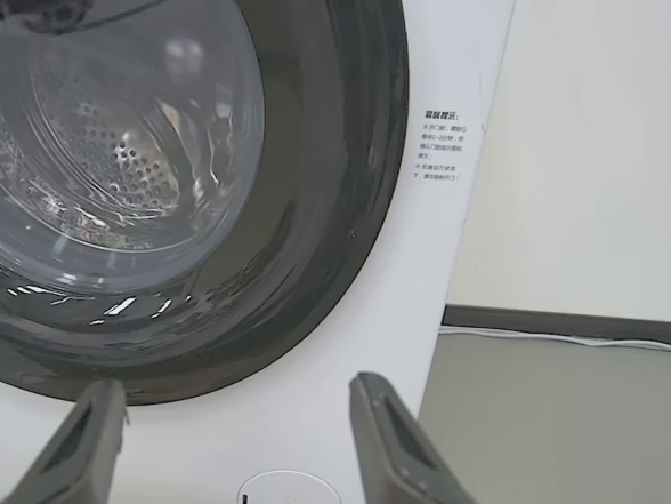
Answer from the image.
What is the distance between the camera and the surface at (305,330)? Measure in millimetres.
roughly 454 mm
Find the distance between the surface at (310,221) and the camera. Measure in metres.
roughly 0.420 m
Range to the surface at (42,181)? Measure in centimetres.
roughly 44.4 cm
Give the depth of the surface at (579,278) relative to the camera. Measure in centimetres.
roughly 99.6 cm
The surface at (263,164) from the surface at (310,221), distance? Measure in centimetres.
roughly 5.5 cm
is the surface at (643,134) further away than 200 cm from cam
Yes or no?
no
